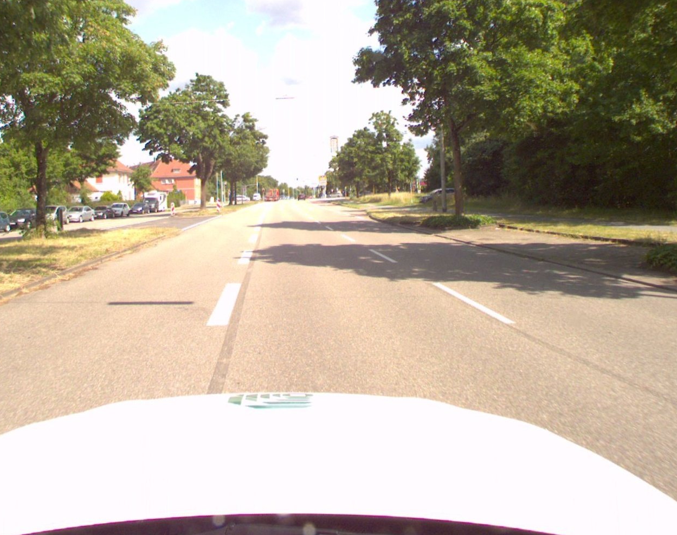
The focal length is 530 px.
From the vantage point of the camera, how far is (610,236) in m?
16.0

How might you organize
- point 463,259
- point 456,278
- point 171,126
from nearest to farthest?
1. point 456,278
2. point 463,259
3. point 171,126

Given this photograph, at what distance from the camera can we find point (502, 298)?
28.0ft

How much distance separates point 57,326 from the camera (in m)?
6.40

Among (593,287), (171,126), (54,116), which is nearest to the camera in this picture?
(593,287)

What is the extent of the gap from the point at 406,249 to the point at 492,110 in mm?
8002

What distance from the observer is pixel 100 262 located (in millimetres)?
12073

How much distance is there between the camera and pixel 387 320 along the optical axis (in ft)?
23.2

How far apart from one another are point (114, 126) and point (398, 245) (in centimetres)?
1101

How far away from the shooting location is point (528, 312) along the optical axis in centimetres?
758

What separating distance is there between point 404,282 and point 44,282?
6538 mm

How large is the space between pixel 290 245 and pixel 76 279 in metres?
7.88

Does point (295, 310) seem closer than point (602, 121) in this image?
Yes

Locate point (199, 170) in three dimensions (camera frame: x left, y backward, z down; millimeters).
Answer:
(15197, -54638, -10298)

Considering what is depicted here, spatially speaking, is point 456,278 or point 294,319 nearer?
point 294,319

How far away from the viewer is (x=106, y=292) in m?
8.60

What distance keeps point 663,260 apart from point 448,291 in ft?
14.8

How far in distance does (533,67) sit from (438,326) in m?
17.0

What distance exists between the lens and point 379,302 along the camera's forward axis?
8139 millimetres

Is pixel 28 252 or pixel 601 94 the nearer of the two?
pixel 28 252

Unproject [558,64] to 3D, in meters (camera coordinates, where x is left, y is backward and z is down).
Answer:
(-8.15, -20.38, -7.60)

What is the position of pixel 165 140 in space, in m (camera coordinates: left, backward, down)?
(16.89, -47.90, -12.05)

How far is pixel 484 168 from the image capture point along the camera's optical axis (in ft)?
158
